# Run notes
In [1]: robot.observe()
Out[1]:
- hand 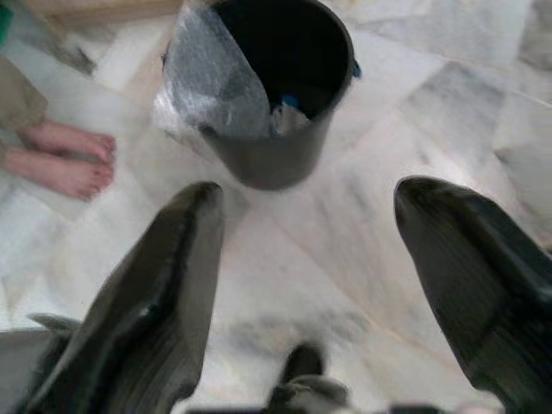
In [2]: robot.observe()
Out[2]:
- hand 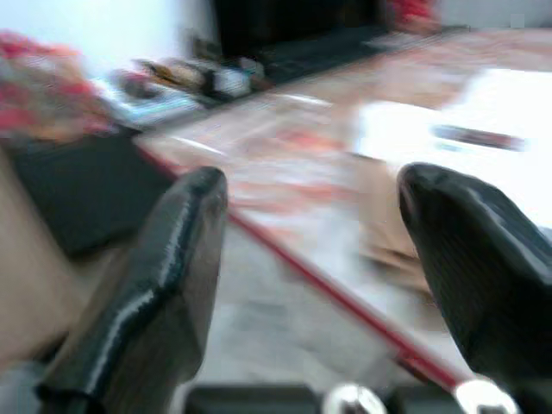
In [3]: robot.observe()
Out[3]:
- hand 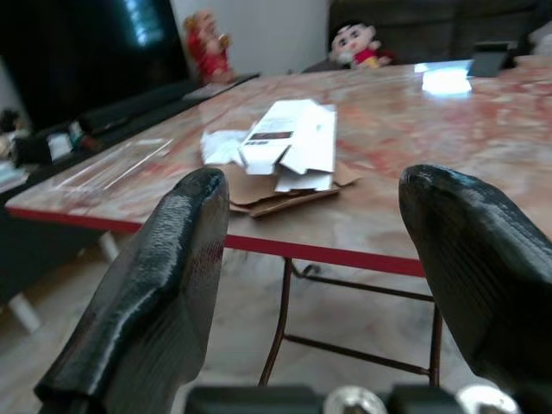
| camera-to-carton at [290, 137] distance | 15.9 inches. |
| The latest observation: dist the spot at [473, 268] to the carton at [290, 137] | 13.8 inches. |
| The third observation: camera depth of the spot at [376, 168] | 16.3 inches. |
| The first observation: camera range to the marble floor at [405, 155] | 29.6 inches. |
